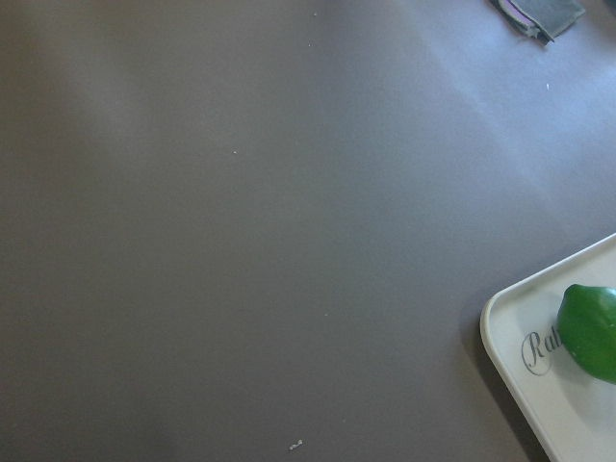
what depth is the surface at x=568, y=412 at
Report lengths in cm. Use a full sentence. The z-distance from the camera to the surface at x=568, y=412 is 30.5 centimetres.
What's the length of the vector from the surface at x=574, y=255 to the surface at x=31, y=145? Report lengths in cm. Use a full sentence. The direct distance between the surface at x=574, y=255 and the surface at x=31, y=145 works out to 40.1 centimetres.
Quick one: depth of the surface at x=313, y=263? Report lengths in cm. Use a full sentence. The surface at x=313, y=263 appears at a camera distance of 29.9 centimetres.
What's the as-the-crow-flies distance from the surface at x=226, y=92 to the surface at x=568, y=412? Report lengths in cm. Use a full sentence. The distance separating the surface at x=226, y=92 and the surface at x=568, y=412 is roughly 33.6 centimetres.
